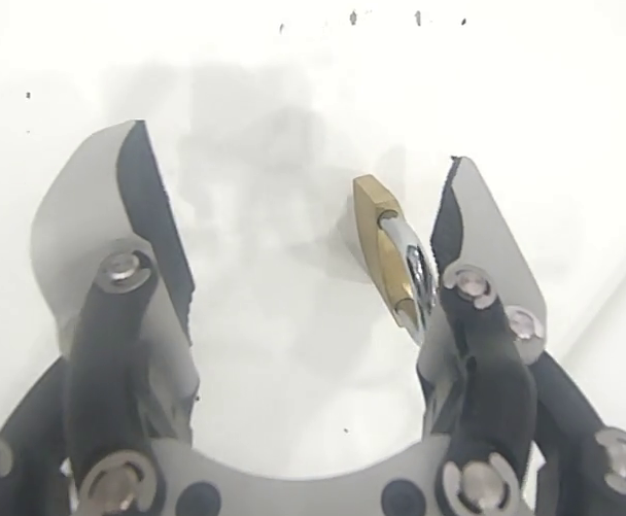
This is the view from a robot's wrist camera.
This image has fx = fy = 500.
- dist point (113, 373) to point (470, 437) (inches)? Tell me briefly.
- Looks like 2.0 inches.
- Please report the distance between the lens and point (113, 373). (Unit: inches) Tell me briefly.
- Maybe 2.8 inches.
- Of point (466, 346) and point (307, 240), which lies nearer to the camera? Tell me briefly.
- Point (466, 346) is closest.
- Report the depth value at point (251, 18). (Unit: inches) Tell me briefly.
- Maybe 6.2 inches.
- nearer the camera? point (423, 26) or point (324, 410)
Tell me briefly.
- Point (423, 26), I think.
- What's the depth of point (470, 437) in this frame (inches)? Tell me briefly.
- 2.8 inches, roughly.
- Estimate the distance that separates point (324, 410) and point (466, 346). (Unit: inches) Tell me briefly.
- roughly 5.8 inches
